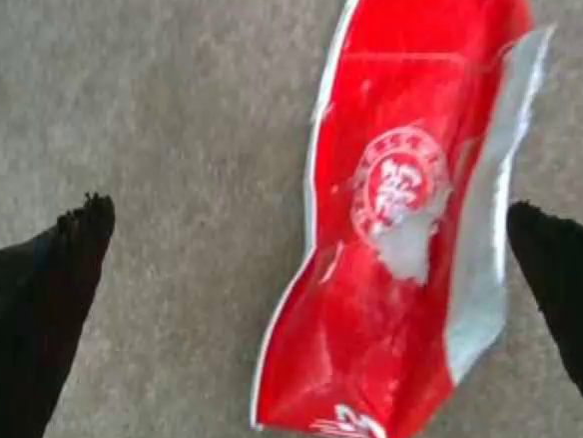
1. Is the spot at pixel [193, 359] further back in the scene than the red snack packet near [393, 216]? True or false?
True.
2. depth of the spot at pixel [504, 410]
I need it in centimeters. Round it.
Approximately 21 centimeters.
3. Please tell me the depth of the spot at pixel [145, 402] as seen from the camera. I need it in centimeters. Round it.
Approximately 22 centimeters.
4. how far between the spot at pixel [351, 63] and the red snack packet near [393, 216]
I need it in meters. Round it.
Approximately 0.06 meters.
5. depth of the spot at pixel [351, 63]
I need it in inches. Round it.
Approximately 8 inches.
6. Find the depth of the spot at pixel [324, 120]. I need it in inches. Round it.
Approximately 8 inches.
